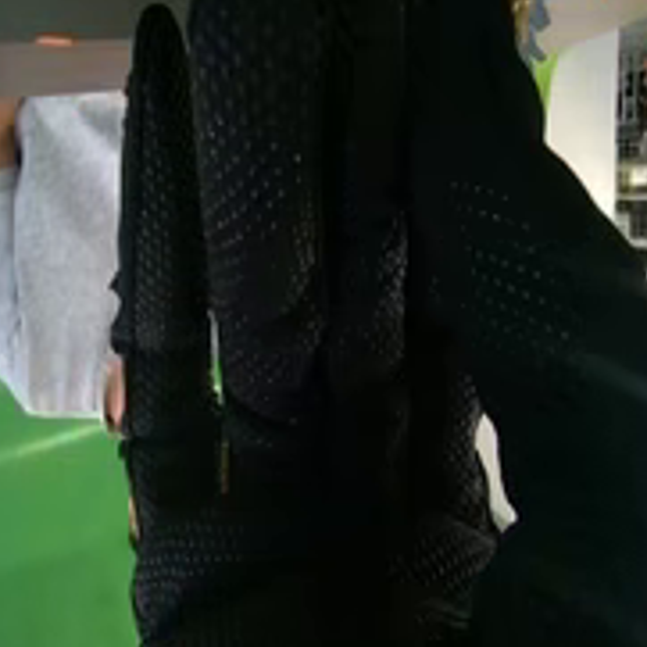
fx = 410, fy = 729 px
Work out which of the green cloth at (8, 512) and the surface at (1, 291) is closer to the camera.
surface at (1, 291)

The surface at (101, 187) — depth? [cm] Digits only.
68.9

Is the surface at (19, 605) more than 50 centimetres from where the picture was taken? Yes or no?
yes

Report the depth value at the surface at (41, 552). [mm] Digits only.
1116

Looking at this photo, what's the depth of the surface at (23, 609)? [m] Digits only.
1.116

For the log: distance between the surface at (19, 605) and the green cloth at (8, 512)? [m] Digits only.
0.164

